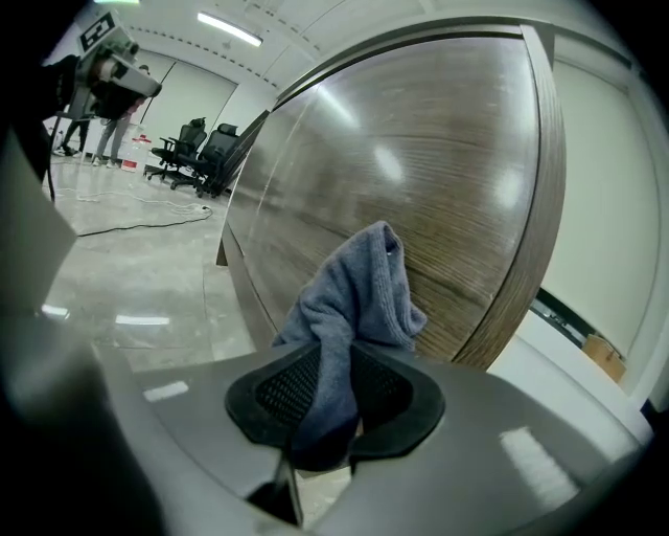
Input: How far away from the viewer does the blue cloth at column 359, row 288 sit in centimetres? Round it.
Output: 11
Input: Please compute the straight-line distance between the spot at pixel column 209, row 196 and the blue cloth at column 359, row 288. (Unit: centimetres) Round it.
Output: 264
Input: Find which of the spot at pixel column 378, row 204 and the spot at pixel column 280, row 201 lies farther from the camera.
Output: spot at pixel column 280, row 201
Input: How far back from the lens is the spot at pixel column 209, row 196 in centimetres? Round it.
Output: 173
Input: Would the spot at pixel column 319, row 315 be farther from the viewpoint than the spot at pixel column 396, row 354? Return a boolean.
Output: true
